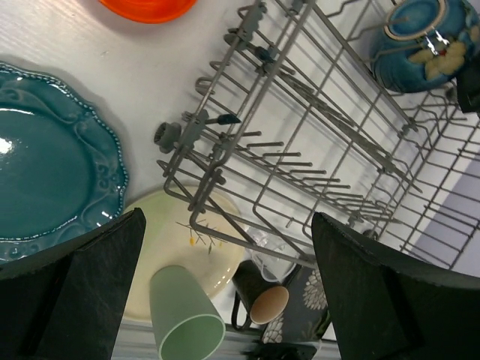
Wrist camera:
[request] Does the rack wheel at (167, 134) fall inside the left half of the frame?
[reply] yes
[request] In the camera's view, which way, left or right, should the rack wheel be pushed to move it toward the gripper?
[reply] right
